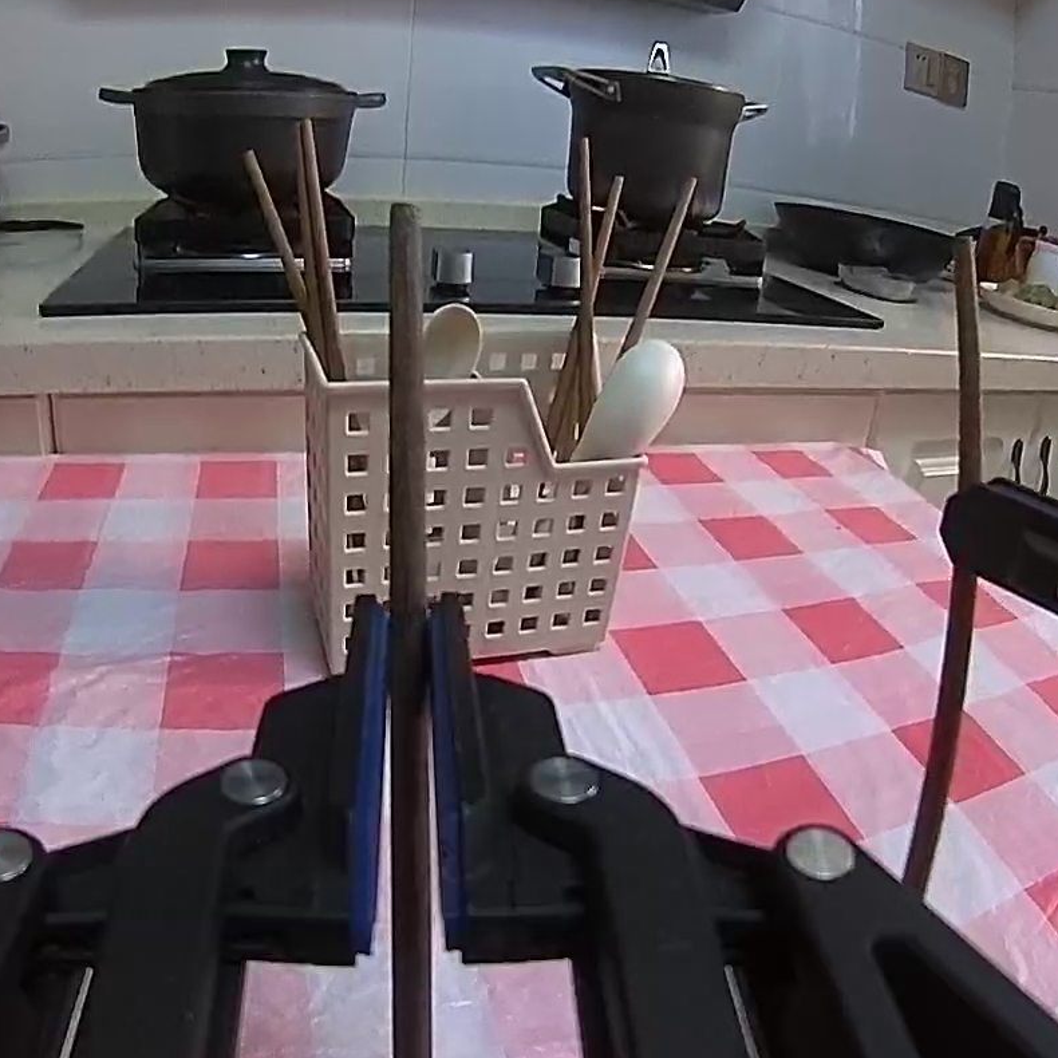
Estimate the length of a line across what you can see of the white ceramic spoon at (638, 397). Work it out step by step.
True span: about 5.9 cm
Edges: (608, 459), (666, 343)
Span in pixels = sqrt((666 - 608)^2 + (459 - 343)^2) = 130 px
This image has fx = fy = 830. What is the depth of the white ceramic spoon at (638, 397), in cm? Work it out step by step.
Depth = focal length * true span / span in pixels = 830 * 5.9 / 130 = 37.7 cm
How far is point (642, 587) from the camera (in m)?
0.466
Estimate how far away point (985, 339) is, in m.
0.773
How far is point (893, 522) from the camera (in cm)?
54.9
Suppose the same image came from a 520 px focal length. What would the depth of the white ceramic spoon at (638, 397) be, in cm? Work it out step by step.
Depth = focal length * true span / span in pixels = 520 * 5.9 / 130 = 23.6 cm
